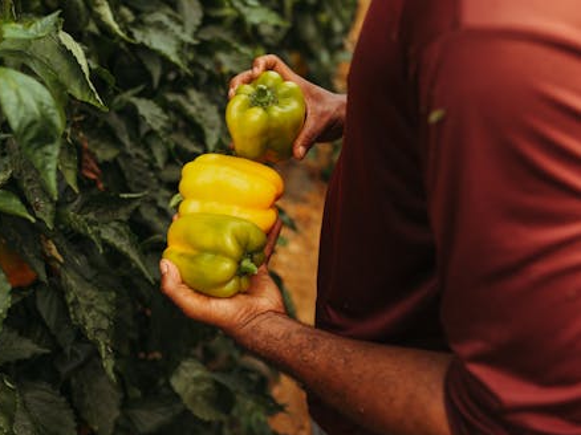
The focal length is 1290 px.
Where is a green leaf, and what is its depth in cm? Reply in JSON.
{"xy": [32, 121], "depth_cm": 99.0}
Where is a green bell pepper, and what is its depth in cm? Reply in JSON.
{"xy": [215, 252], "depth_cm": 122.6}
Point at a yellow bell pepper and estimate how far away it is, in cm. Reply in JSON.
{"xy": [231, 188], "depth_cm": 127.8}
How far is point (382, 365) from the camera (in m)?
1.03
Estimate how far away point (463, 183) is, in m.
0.89
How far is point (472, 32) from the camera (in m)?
0.87
